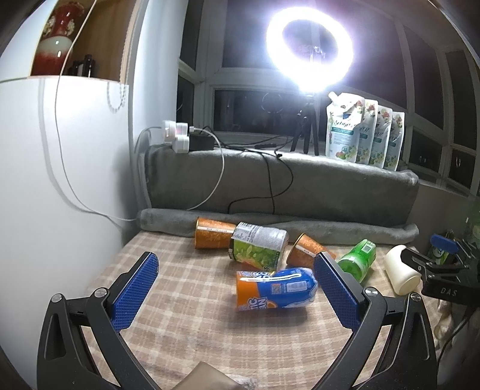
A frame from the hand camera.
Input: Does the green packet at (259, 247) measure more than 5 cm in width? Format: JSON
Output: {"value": true}
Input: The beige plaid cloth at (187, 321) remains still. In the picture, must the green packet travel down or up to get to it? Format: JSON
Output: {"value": "down"}
